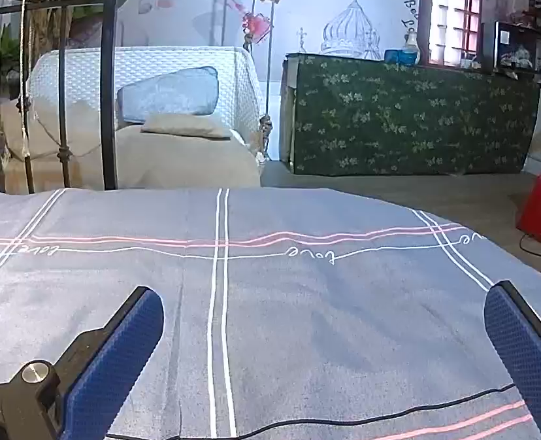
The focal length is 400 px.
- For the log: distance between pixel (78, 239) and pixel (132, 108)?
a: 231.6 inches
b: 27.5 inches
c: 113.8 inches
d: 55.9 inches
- d
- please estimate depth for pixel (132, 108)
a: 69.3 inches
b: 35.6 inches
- a
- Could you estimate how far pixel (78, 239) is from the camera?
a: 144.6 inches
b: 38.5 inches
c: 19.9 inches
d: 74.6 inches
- c
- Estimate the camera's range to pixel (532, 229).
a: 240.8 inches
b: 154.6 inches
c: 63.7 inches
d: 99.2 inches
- c
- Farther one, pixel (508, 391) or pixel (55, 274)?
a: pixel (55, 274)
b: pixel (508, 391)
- a
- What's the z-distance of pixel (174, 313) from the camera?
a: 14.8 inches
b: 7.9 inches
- a
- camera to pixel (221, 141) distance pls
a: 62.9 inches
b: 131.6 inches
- a
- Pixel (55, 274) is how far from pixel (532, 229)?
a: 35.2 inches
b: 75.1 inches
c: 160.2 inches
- b
